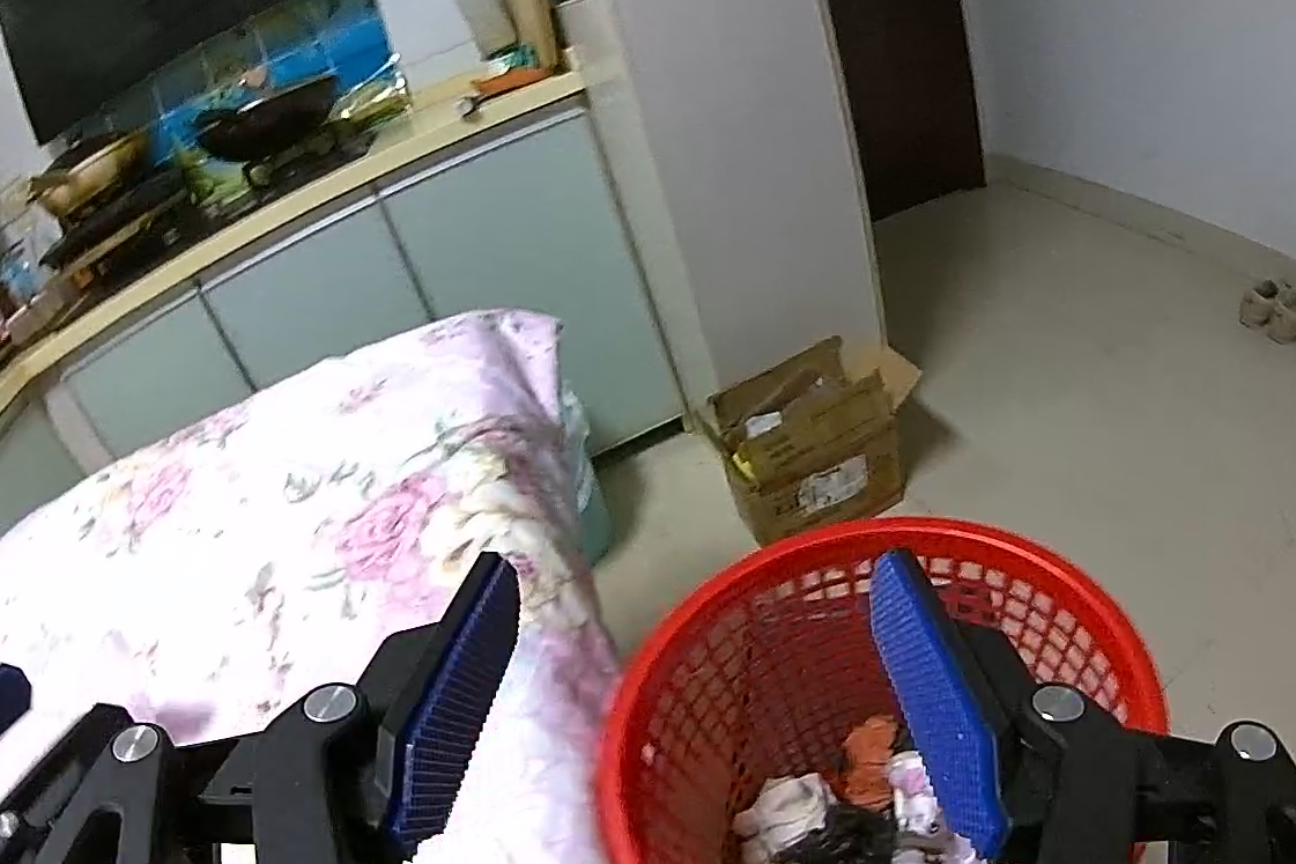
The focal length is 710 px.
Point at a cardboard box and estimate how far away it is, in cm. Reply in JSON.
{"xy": [807, 437], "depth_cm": 105.9}
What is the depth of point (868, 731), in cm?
32.2
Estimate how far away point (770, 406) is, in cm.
117.6
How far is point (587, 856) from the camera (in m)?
0.196
